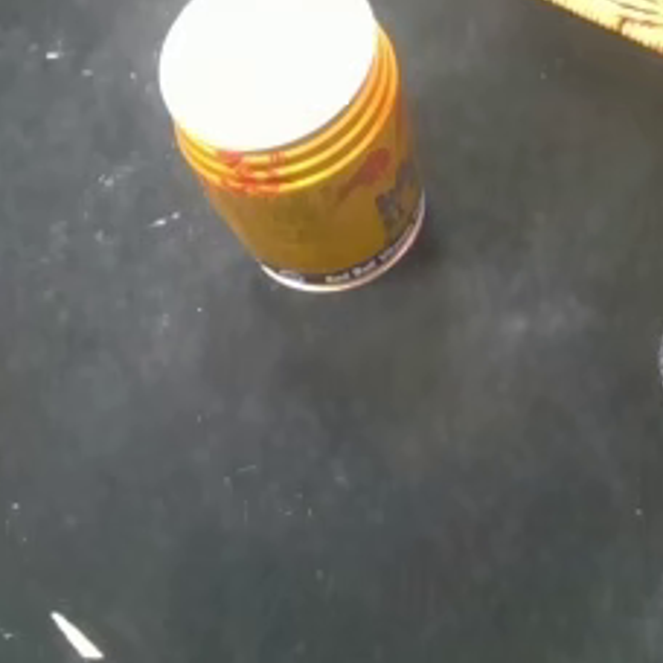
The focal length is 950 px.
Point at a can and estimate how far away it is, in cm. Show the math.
Location: (277, 59)
Opposite edges: (187, 159), (402, 97)
Size in pixels = sqrt((402 - 187)**2 + (159 - 97)**2) = 224 px
Physical size ~ 6.1 cm
Depth = focal length * physical size / size in pixels = 950 * 6.1 / 224 = 25.9 cm
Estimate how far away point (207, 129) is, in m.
0.249
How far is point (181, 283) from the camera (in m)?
0.341
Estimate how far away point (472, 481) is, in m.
0.289
